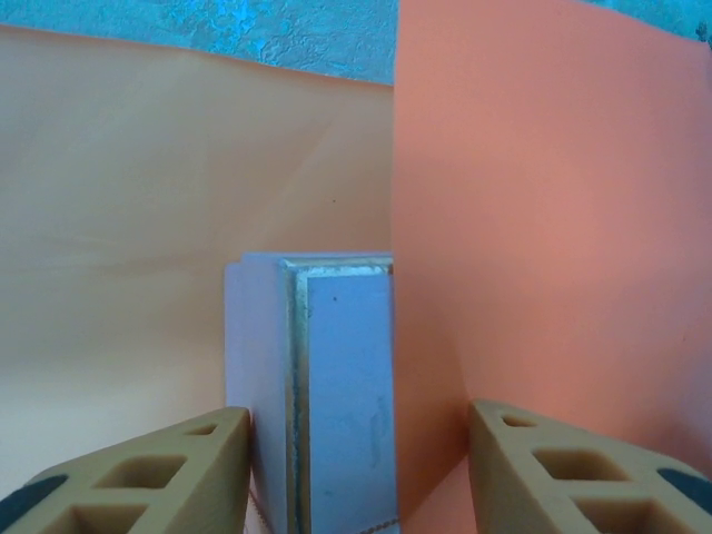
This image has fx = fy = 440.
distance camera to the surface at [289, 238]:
146 millimeters
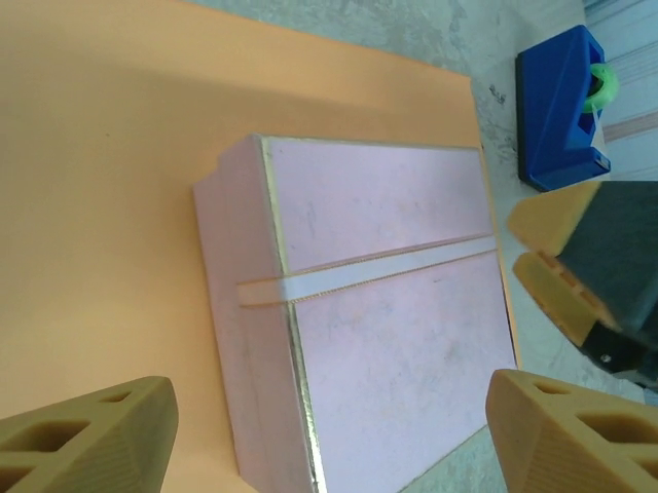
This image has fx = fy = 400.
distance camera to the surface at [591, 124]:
404 millimeters
